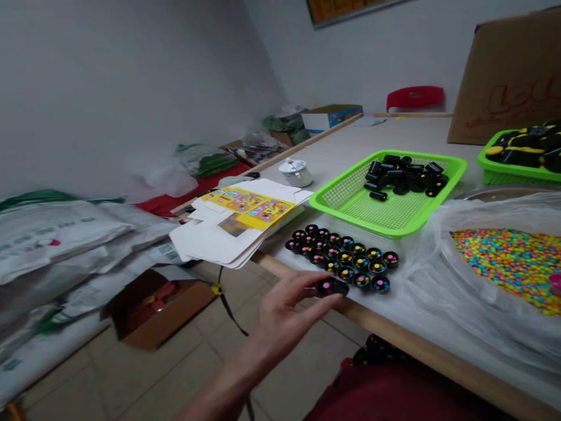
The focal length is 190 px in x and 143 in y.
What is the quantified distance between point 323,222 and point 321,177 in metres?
0.261

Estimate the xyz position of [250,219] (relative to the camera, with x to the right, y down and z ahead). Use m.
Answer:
(-0.060, 0.028, 0.480)

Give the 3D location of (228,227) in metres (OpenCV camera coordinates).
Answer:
(-0.107, 0.053, 0.503)

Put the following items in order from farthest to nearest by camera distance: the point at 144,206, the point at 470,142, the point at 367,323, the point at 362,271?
1. the point at 144,206
2. the point at 470,142
3. the point at 362,271
4. the point at 367,323

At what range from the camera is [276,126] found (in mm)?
1931

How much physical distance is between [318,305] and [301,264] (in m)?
0.187

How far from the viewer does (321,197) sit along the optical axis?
45.2 cm

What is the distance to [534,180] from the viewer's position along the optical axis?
233mm

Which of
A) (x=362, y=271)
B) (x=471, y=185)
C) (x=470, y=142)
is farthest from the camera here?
(x=470, y=142)

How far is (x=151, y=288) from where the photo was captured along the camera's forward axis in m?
1.459

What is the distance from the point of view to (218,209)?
583 millimetres

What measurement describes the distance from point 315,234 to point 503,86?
2.358 ft

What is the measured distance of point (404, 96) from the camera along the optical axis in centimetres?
121.7

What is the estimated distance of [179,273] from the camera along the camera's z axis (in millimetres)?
1334

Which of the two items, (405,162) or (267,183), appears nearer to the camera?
(405,162)

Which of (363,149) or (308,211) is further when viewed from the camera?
(363,149)

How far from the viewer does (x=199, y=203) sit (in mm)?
660

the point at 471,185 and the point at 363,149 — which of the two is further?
the point at 363,149

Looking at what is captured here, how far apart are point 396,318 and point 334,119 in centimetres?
174.2

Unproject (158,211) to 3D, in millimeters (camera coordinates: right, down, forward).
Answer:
(-730, 8, 1611)

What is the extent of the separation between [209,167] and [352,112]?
125.7 centimetres

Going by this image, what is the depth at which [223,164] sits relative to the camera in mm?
1640

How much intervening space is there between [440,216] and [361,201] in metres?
0.242
